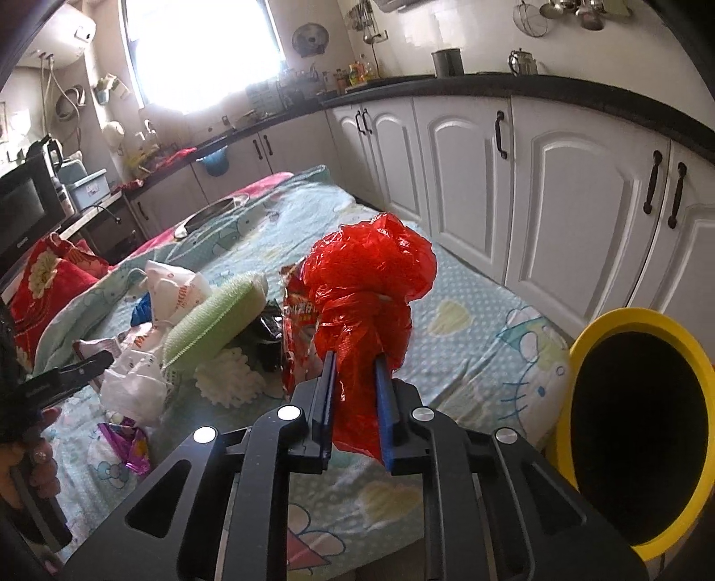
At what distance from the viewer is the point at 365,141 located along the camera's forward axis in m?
1.183

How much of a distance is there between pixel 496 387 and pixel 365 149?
1338 millimetres

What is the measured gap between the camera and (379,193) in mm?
1366

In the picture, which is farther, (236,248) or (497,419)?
(236,248)

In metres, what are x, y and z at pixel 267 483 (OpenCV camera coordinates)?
(-0.020, 0.043, 0.049)

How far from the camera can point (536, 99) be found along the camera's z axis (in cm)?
38.2

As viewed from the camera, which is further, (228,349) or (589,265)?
(589,265)

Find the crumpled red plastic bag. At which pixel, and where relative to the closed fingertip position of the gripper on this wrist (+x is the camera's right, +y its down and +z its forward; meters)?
(364, 308), offset (0.003, -0.030, -0.004)

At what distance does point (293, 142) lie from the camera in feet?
4.572

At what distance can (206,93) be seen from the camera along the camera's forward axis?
1.386m

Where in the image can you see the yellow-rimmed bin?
(638, 429)

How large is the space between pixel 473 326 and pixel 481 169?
26.27 inches

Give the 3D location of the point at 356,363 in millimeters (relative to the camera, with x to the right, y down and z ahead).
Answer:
(0, 29, 110)

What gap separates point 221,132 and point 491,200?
73.72 inches

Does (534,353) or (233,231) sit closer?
(534,353)

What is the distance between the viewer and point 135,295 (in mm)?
354

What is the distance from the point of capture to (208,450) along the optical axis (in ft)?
0.184

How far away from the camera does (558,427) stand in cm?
14.6

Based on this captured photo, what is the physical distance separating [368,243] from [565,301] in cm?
72.0
